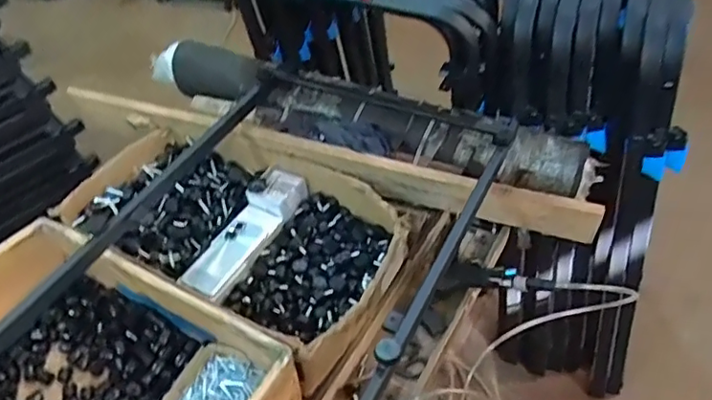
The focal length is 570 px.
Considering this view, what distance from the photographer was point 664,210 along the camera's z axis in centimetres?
101.7

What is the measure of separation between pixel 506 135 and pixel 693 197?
0.378 metres

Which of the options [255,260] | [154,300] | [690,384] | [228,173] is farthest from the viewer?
[690,384]

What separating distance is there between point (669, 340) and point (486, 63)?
876 millimetres

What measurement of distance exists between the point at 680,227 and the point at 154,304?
3.109 feet

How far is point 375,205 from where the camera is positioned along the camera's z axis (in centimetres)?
102.9

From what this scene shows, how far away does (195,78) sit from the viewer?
52.17 inches

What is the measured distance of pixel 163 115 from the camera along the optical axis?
1.186m

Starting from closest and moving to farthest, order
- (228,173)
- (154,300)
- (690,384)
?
(154,300), (228,173), (690,384)

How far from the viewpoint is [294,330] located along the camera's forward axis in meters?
0.899

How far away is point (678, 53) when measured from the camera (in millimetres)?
747

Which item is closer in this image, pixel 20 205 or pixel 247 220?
pixel 247 220

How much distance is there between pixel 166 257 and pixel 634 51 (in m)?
0.856

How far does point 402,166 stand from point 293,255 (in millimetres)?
249

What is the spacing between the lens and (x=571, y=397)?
1559mm

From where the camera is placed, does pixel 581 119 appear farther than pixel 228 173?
No

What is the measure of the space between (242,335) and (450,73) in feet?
1.997

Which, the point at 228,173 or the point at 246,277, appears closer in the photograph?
the point at 246,277

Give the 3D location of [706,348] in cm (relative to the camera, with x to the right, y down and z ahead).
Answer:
(88.6, 37.6, 144.5)

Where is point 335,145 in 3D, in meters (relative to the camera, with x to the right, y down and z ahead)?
(-0.038, -0.101, 1.063)

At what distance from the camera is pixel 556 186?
981mm

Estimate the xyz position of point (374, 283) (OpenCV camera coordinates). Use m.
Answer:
(0.028, 0.127, 0.869)

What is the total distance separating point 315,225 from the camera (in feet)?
3.486
